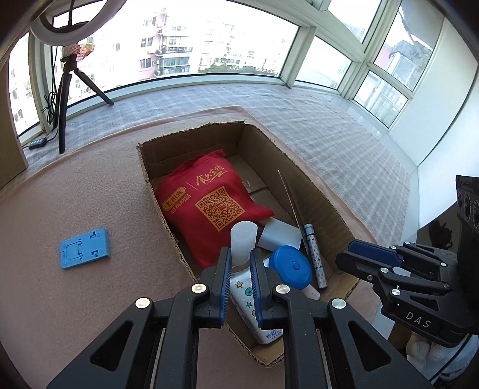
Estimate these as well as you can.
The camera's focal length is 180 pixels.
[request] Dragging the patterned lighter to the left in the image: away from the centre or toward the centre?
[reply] toward the centre
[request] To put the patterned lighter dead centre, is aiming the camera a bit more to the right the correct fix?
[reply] yes
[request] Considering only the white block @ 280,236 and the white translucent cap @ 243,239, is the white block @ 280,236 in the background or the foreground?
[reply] the background
